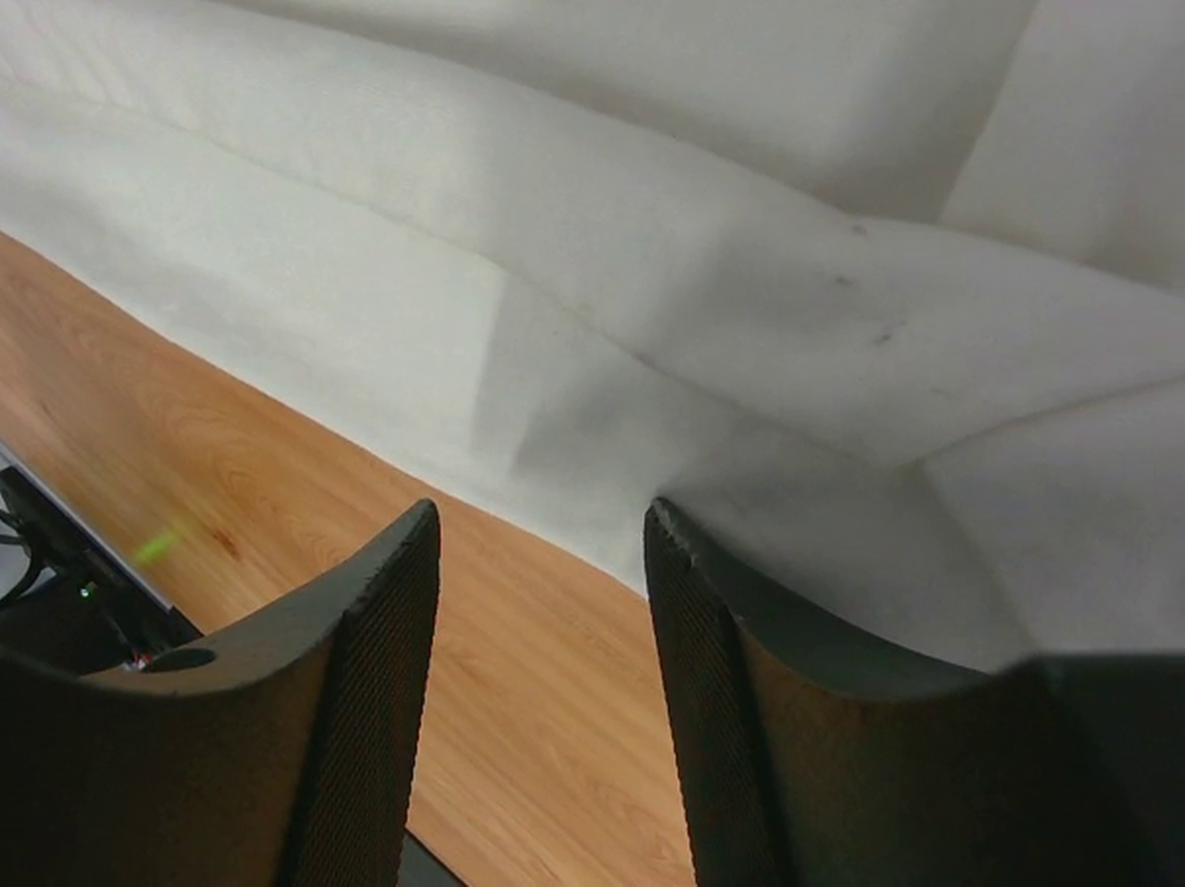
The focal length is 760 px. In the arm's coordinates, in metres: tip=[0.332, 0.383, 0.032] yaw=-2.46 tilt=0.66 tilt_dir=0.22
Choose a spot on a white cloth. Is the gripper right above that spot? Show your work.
White cloth: at (568, 314)
Where the gripper would land: (568, 494)
Error right in the picture ≈ 0.000 m
Error up in the picture ≈ 0.041 m
Picture right, in the arm's axes = (cos(yaw), sin(yaw)) = (cos(-2.46), sin(-2.46)) = (-0.777, -0.630)
Picture up, in the arm's axes = (-sin(yaw), cos(yaw)) = (0.630, -0.777)
Move = error right × picture right + error up × picture up = 0.000 × (-0.777, -0.630) + 0.041 × (0.630, -0.777) = (0.026, -0.032) m
Goal = tip + move = (0.332, 0.383) + (0.026, -0.032) = (0.358, 0.351) m
Length of the move = √(0.026² + (-0.032)²) = 0.041 m
Lined up (within 0.02 m)? 0.041 ≥ 0.02, so no
